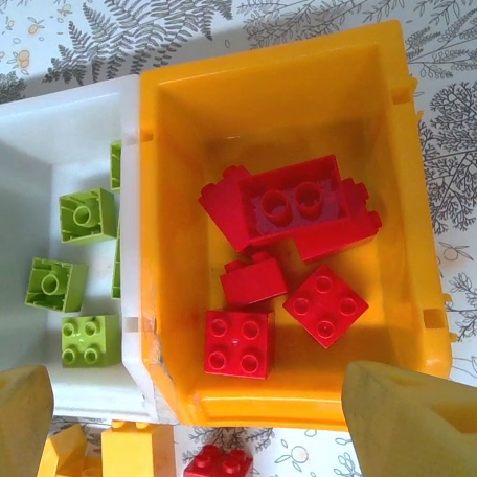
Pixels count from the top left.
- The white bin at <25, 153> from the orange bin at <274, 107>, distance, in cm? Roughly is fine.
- 16 centimeters
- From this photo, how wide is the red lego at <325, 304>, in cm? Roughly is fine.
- 3 centimeters
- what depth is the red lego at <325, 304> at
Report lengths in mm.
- 212 millimeters
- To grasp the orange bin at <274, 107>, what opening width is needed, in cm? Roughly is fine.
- 12 centimeters
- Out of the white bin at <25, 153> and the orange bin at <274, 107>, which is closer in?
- The orange bin
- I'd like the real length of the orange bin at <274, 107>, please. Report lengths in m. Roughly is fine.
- 0.18 meters
